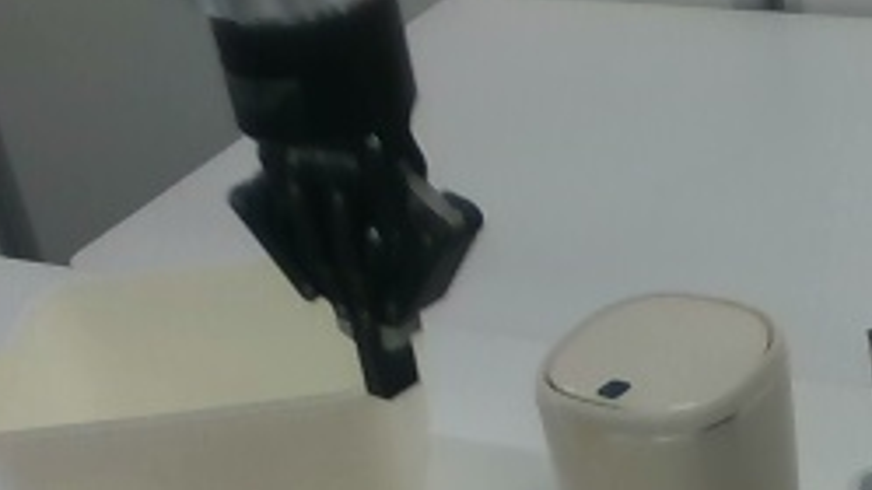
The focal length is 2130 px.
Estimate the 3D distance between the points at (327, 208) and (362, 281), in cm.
3.7
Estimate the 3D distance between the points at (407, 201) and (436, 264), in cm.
2.8
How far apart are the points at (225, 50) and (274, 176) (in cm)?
7.2
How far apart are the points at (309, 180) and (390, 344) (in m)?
0.078
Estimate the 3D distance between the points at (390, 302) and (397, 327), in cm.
2.2
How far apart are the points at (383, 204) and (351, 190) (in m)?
0.014
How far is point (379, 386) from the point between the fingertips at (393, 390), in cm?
1.3
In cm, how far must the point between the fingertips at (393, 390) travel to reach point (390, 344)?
3.1
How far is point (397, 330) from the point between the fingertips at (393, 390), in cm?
3.6
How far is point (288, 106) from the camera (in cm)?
83.2
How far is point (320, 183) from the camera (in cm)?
87.9
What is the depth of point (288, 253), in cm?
91.3
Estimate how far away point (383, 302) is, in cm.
89.7
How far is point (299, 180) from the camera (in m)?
0.877
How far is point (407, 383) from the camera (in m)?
0.921
